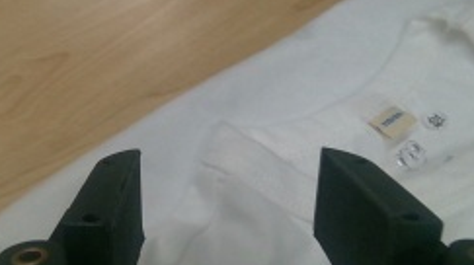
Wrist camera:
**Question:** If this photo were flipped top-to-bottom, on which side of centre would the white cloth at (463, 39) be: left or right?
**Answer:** right

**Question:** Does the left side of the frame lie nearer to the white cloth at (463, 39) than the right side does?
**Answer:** no

